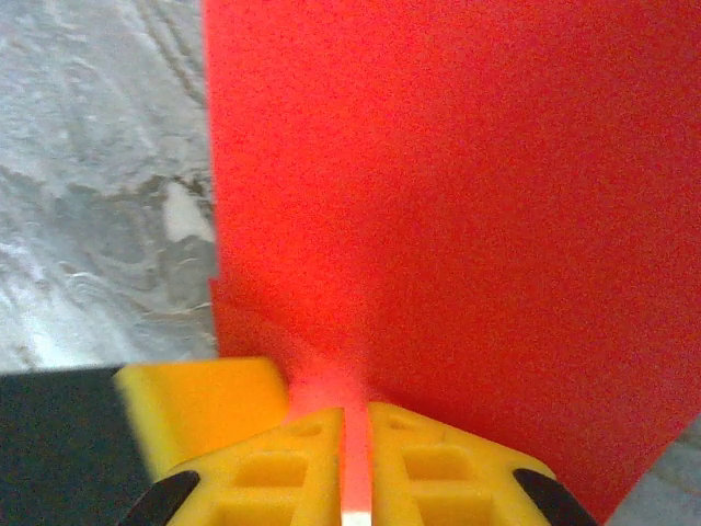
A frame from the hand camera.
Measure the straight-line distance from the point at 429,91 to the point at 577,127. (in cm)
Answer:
2.3
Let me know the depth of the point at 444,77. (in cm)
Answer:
6.8
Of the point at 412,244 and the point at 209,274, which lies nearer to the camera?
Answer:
point at 412,244
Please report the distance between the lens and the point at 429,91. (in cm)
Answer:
7.0
